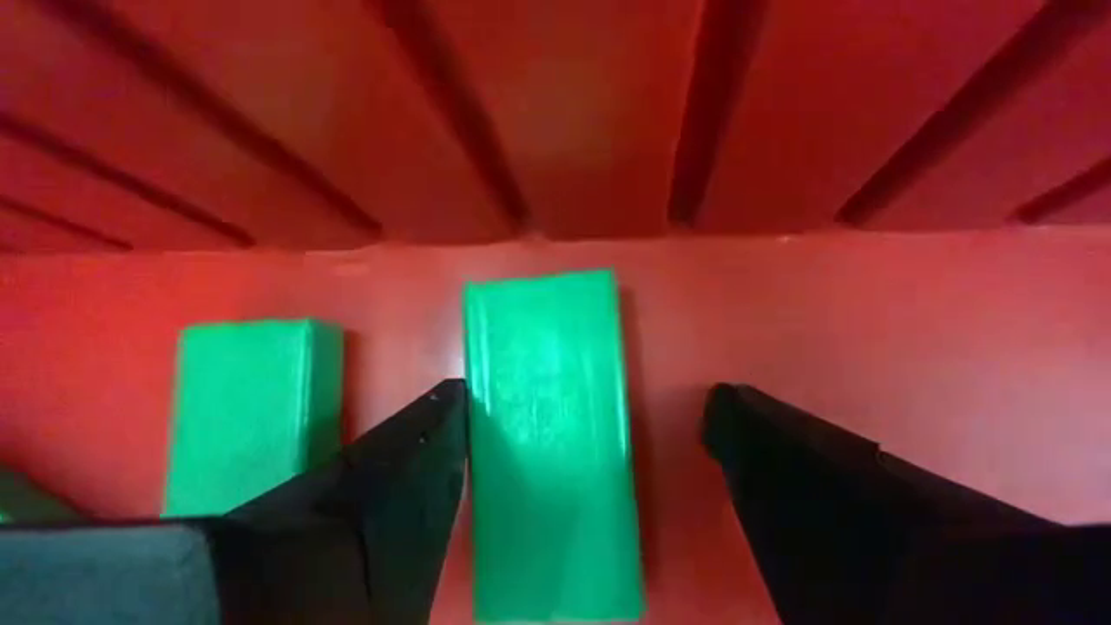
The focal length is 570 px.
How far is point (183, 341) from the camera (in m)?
0.111
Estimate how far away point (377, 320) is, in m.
0.120
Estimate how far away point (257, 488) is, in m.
0.103
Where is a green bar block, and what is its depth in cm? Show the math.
Pixel: (558, 537)
Opposite edges: (471, 450), (628, 445)
Size in the image = sqrt((628 - 471)^2 + (450 - 445)^2) = 157 px
True size: about 2.7 cm
Distance = focal length * true size / size in the image = 570 * 2.7 / 157 = 9.8 cm
